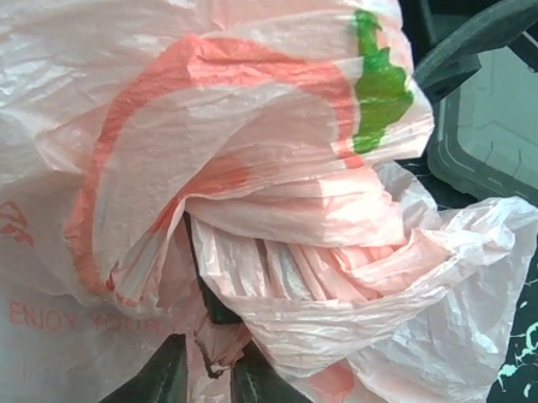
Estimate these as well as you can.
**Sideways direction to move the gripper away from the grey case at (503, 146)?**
Left.

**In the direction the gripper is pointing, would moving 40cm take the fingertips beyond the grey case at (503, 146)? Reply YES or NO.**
YES.

